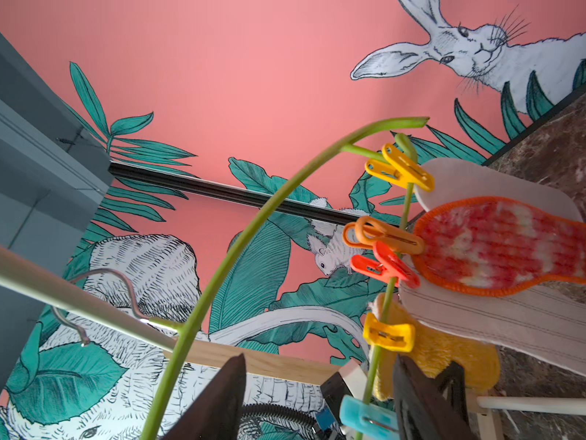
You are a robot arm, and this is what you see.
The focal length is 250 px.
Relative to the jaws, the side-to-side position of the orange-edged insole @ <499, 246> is 14.5cm to the right.
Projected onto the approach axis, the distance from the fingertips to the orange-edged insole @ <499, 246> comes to 10.8cm.
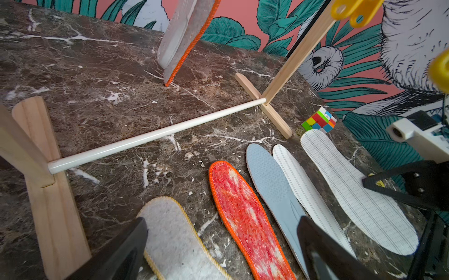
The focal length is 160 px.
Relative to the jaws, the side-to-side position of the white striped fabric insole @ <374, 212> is 23.8cm to the right.
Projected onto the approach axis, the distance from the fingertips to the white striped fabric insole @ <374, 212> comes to 10.4cm.
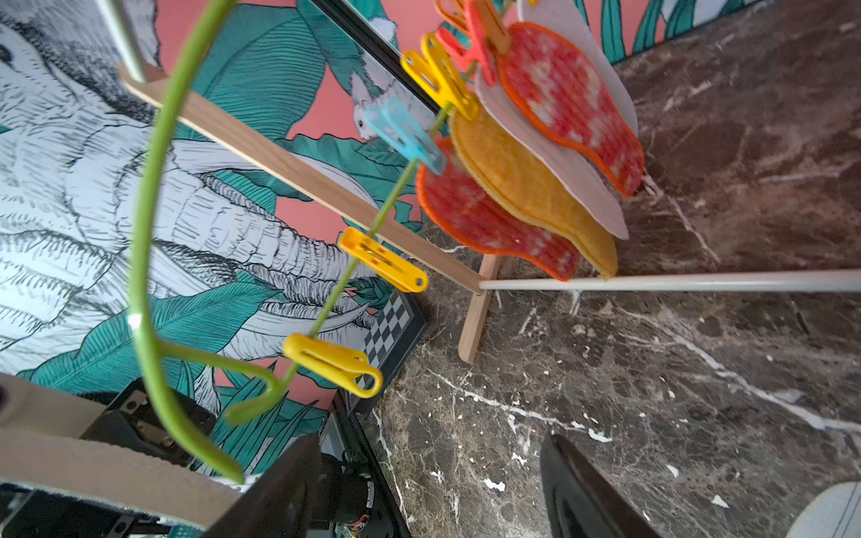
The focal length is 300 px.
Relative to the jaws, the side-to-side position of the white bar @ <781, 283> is 25.1cm to the right.
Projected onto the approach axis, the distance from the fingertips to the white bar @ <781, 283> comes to 12.9cm.
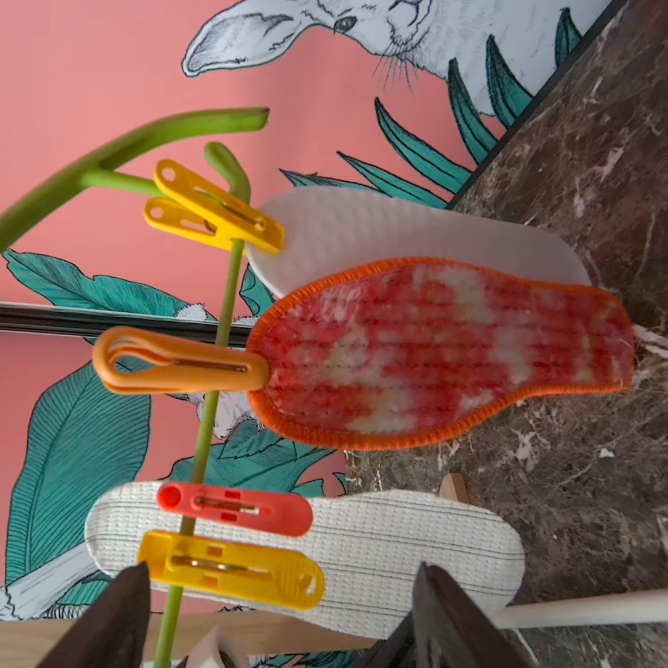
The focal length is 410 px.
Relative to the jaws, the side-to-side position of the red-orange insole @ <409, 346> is 5.3cm to the right.
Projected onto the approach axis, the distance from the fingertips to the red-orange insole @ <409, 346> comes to 8.9cm.
